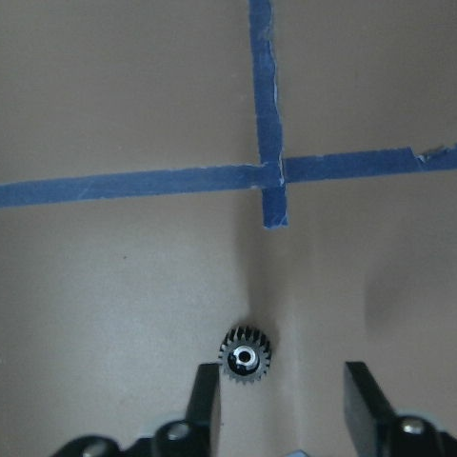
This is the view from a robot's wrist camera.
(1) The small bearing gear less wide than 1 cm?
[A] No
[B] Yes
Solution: A
